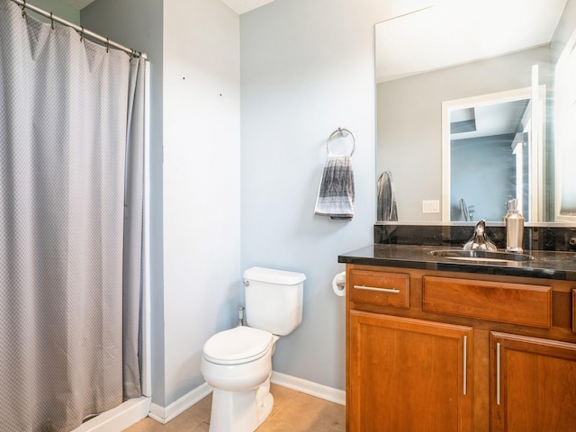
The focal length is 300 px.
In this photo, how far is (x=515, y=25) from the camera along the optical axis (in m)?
1.41

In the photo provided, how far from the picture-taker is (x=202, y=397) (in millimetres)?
1835

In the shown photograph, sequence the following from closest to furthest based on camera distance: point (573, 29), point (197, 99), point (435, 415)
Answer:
1. point (435, 415)
2. point (573, 29)
3. point (197, 99)

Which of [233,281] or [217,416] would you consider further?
[233,281]

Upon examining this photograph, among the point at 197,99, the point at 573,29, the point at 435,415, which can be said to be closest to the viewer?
the point at 435,415

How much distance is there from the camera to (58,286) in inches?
52.6

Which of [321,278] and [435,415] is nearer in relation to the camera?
[435,415]

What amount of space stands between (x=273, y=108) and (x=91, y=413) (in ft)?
6.37

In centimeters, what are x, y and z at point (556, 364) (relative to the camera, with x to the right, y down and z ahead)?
(80, 44, 90)

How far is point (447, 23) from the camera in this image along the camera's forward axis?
1542mm

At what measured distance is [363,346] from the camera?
3.90ft

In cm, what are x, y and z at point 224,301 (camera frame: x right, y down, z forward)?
(-42, 57, 202)

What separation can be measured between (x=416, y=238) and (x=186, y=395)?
5.11ft

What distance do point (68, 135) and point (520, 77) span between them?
81.7 inches

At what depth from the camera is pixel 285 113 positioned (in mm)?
1962

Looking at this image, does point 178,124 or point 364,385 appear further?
point 178,124

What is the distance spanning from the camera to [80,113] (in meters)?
1.40

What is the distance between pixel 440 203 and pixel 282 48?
1.38m

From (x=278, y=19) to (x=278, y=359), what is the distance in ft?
7.32

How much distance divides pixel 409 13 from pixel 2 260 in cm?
219

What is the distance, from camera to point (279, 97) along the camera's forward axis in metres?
1.99

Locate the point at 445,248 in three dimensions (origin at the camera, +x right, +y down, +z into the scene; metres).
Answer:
(0.78, 0.16, 1.50)

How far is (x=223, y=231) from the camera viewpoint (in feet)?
6.59
